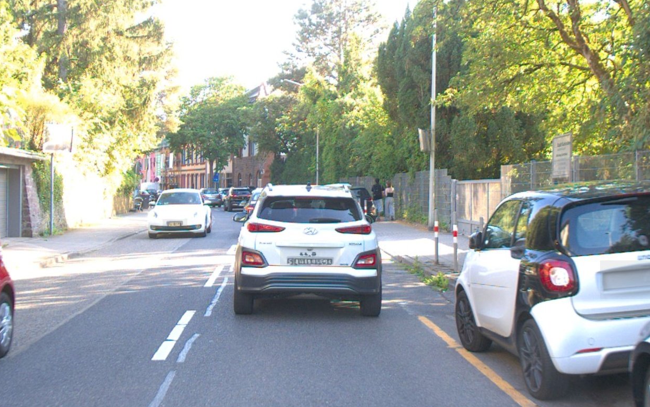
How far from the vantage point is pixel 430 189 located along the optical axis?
90.6 feet

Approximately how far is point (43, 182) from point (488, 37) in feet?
47.2

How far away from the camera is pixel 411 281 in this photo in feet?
48.2

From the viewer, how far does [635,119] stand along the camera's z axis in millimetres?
14009

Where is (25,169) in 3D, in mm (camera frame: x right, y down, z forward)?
(-8812, -948, 24740)

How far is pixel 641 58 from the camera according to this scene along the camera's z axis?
13.0m

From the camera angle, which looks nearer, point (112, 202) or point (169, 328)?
point (169, 328)

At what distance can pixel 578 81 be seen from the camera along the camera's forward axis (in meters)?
17.7

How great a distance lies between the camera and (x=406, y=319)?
1043 centimetres

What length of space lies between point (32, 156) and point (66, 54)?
438 inches

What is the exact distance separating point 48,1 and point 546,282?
35586 millimetres

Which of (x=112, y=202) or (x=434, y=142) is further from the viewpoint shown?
(x=112, y=202)

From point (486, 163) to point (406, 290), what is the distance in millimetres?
15344

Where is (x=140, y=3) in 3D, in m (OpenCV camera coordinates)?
(-8.31, -8.57, 37.82)

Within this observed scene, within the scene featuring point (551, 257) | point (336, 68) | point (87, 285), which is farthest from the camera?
point (336, 68)

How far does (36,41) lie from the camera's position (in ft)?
120

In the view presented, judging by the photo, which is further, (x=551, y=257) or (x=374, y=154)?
(x=374, y=154)

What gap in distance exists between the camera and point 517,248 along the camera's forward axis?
276 inches

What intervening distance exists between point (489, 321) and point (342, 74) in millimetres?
45811

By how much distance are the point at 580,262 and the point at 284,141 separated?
2707 inches

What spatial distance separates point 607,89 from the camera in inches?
651

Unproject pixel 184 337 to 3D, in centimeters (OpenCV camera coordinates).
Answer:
(-148, 134, 891)

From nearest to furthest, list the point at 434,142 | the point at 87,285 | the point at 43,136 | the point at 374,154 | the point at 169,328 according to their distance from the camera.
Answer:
the point at 169,328 → the point at 87,285 → the point at 43,136 → the point at 434,142 → the point at 374,154
